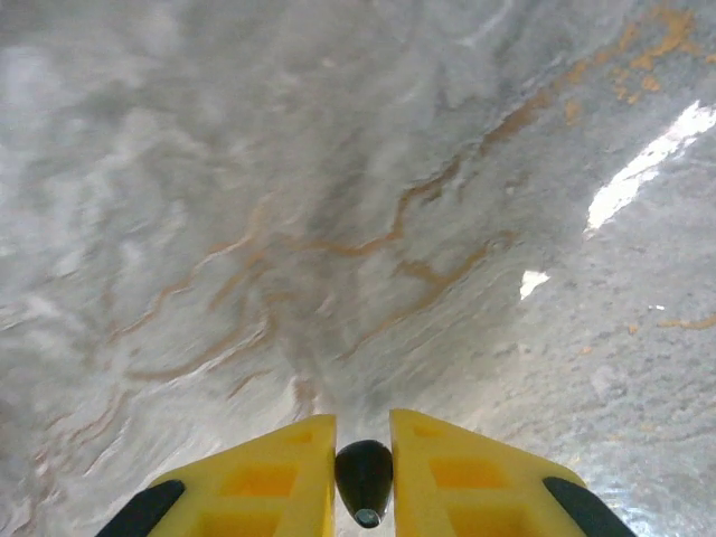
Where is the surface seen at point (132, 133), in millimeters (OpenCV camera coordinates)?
(-43, -25, 81)

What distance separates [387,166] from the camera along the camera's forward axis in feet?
0.25

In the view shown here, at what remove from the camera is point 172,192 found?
86mm

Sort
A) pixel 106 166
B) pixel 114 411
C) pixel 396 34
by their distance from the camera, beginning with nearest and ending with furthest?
pixel 396 34 → pixel 106 166 → pixel 114 411

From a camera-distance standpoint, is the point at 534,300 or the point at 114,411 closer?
the point at 534,300

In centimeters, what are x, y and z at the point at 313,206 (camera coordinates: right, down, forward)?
(-0.9, -1.2, 8.2)

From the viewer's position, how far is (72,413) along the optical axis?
13.4cm

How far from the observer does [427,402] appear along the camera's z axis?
10.2 cm

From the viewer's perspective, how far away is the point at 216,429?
124 millimetres

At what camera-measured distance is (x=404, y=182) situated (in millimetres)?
76

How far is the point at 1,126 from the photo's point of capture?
8.6 centimetres

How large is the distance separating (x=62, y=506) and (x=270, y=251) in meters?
0.16

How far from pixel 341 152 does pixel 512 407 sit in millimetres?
68

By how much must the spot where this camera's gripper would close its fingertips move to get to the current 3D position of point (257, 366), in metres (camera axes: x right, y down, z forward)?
(-0.026, -0.011, 0.014)

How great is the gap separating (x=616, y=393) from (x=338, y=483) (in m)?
0.06

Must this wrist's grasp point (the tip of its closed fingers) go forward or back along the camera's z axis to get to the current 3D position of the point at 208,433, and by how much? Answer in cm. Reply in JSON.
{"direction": "forward", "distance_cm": 3.2}

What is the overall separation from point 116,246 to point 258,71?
53 millimetres

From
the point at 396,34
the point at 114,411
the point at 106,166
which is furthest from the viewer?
the point at 114,411

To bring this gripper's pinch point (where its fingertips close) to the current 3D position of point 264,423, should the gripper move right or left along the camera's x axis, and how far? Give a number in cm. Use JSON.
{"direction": "left", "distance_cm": 2.7}

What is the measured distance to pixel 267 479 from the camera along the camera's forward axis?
7.2cm

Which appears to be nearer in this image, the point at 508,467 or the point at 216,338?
the point at 508,467

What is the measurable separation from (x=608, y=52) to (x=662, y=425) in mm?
78

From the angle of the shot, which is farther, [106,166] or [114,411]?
[114,411]

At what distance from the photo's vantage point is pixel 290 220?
0.277 ft

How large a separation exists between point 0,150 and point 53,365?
6.4cm

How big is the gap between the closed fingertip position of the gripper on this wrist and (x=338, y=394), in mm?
15

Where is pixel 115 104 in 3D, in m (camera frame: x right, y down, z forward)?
(-0.044, -0.030, 0.079)
